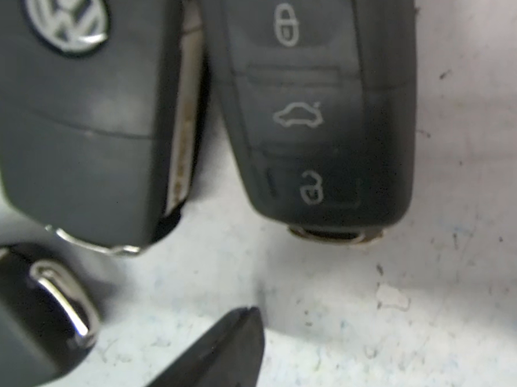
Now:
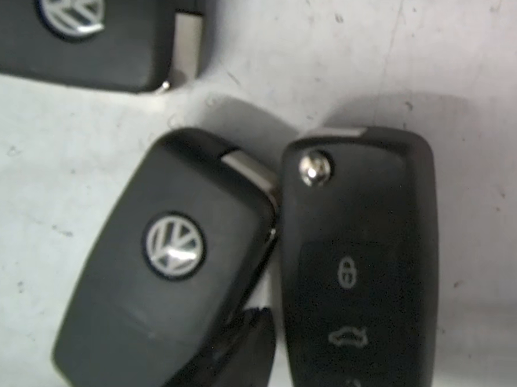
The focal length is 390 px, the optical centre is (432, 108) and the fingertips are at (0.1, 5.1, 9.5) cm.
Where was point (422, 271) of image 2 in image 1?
[387, 18]
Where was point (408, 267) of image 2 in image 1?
[367, 12]
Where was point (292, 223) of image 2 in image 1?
out of view
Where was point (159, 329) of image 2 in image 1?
[89, 123]
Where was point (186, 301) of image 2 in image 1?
[108, 81]
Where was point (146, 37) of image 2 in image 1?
out of view
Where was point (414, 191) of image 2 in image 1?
out of view
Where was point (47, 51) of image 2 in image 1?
out of view
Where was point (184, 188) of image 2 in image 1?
out of view
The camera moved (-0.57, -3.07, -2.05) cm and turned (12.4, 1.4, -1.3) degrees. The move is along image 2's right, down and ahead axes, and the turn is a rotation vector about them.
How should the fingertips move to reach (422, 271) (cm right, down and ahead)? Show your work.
In image 1: (387, 18)
Lens distortion: small, but non-square pixels can throw off triangulation
Estimated depth ≈ 8.0 cm
Right of the camera ≈ -0.2 cm
Down from the camera ≈ 3.1 cm
Offset = (right, down, depth) − fingertips = (-0.2, 3.1, 8.0) − (0.1, 5.1, 9.5) = (-0.3, -2.0, -1.5) cm
Between the fingers? no
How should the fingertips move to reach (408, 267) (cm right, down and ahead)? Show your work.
In image 1: (367, 12)
Lens distortion: small, but non-square pixels can throw off triangulation
Estimated depth ≈ 7.9 cm
Right of the camera ≈ -0.5 cm
Down from the camera ≈ 3.0 cm
Offset = (right, down, depth) − fingertips = (-0.5, 3.0, 7.9) − (0.1, 5.1, 9.5) = (-0.6, -2.1, -1.6) cm
Between the fingers? no
